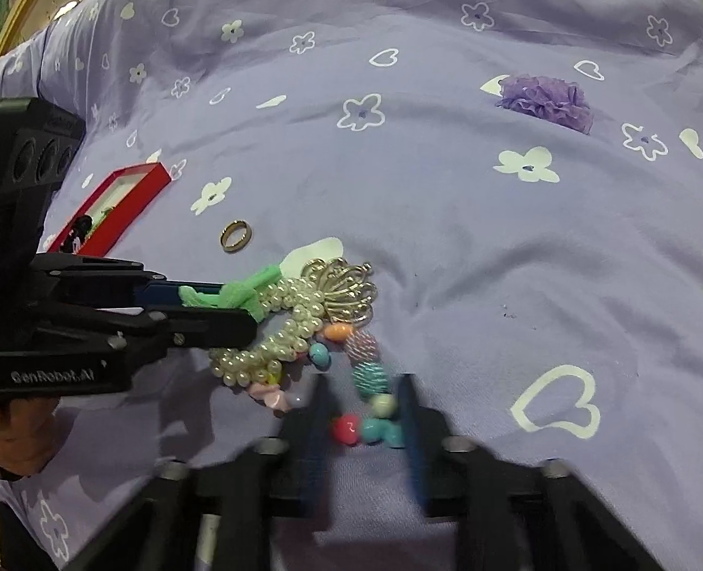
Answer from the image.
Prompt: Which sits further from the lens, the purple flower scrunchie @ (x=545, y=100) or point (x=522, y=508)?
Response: The purple flower scrunchie @ (x=545, y=100) lies farther out.

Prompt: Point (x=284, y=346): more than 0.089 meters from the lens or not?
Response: yep

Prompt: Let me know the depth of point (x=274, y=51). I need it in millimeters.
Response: Depth: 389 millimeters.

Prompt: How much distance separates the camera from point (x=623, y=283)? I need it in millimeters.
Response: 113 millimeters, roughly.

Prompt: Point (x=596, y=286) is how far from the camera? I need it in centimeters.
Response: Maybe 11.8 centimeters.

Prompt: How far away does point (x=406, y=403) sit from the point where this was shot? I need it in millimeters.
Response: Its depth is about 102 millimeters.

